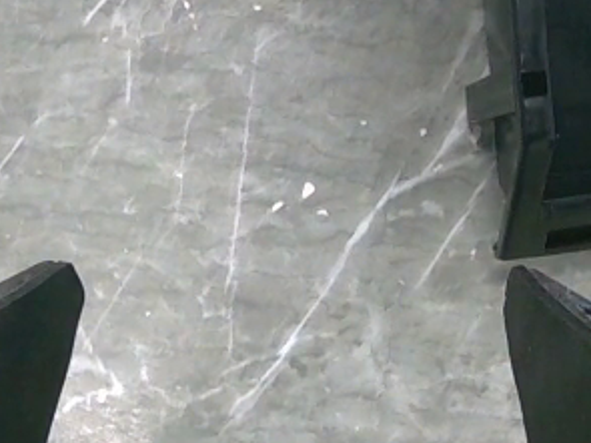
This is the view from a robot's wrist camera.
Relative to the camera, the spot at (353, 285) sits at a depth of 0.303 meters.
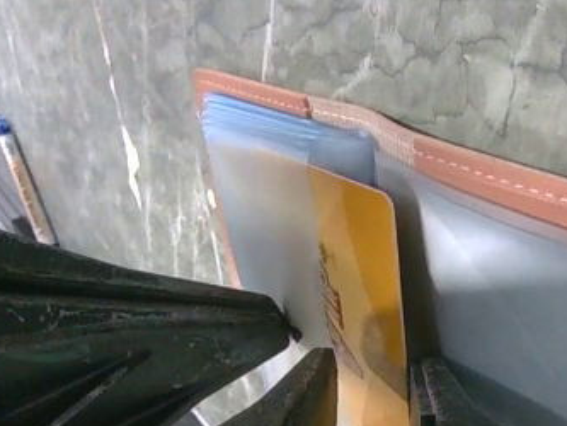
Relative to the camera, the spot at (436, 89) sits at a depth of 0.126 meters.
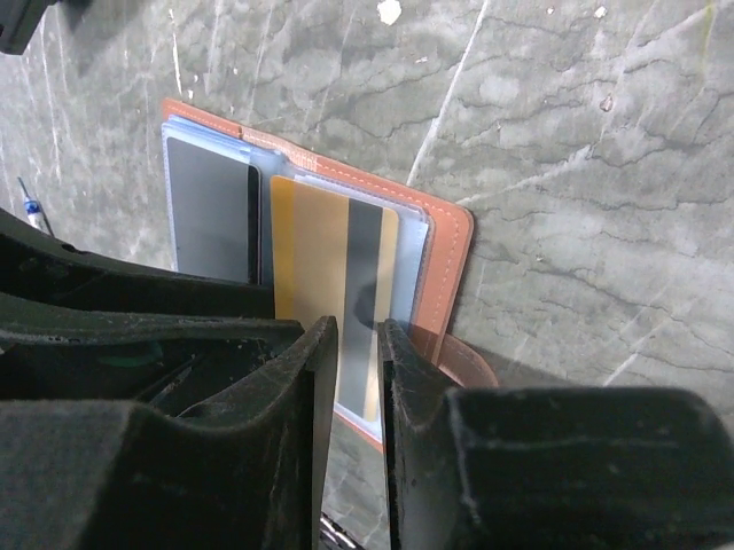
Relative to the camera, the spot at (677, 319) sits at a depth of 0.100 meters.
